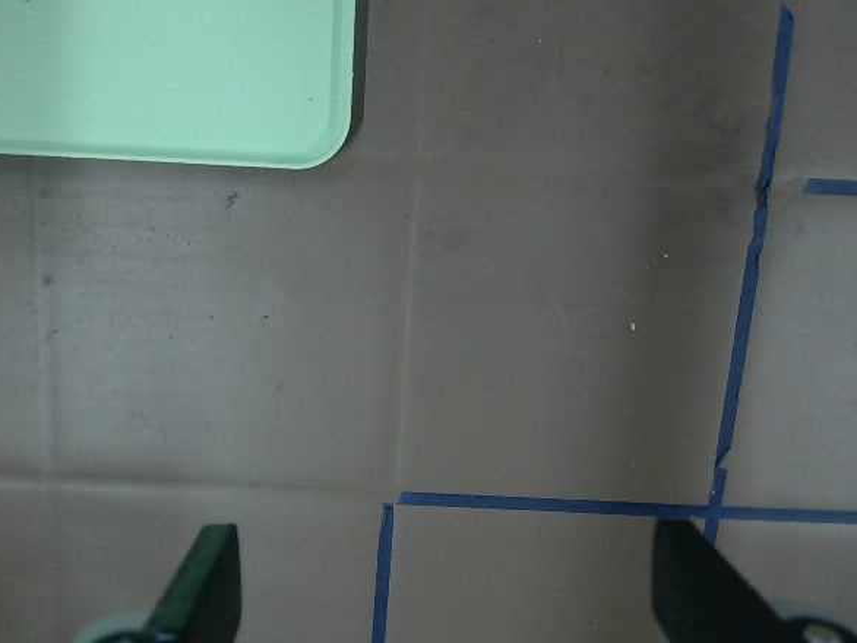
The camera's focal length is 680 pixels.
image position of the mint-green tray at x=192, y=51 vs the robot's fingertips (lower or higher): higher
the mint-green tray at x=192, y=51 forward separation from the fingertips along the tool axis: 28.9 centimeters
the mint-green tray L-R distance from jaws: 14.1 centimeters left
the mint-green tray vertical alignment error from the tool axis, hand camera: 18.3 centimeters up
